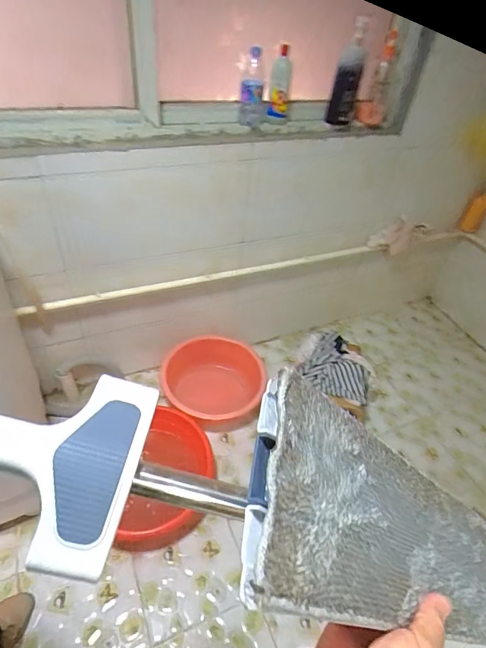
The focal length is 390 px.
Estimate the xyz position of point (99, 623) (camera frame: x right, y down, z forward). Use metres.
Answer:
(-0.387, 0.805, 1.062)

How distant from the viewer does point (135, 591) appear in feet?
3.65

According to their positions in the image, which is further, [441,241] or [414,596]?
[441,241]

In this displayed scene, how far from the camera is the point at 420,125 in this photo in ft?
4.66

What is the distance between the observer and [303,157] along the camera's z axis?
1362 mm

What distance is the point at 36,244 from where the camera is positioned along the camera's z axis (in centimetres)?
117.1

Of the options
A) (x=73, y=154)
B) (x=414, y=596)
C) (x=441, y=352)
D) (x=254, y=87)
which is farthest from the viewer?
(x=441, y=352)

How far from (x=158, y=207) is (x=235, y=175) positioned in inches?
10.67

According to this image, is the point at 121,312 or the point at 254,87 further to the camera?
the point at 121,312

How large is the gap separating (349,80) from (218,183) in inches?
20.20

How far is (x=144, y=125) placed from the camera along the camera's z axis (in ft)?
3.62

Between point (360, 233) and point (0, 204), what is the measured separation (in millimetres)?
1280

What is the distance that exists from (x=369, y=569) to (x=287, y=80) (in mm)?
1312

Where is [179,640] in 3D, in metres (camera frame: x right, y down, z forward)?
(-0.169, 0.847, 1.057)

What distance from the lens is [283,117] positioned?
1.27m

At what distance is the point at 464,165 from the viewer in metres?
1.55

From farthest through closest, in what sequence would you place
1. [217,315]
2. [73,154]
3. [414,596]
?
[217,315] → [73,154] → [414,596]

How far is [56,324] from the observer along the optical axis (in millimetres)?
1344

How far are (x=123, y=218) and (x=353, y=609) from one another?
4.023 feet

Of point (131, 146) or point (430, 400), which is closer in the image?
point (131, 146)

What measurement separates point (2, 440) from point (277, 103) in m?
1.27

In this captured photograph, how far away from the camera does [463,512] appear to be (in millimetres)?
407

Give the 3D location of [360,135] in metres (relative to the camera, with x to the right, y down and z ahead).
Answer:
(0.412, -0.662, 1.387)
